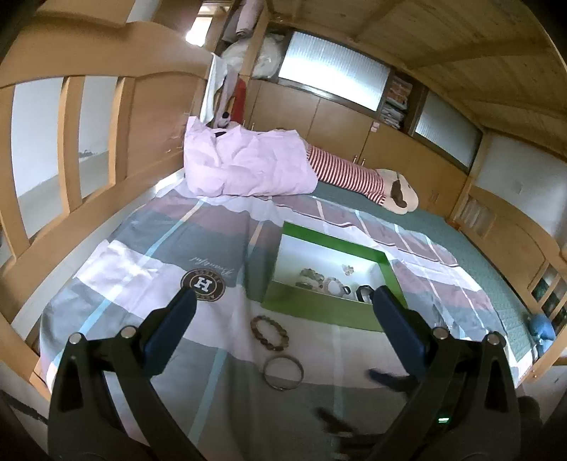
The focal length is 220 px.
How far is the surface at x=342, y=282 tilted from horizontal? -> 1°.
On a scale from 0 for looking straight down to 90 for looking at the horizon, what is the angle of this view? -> 60°.
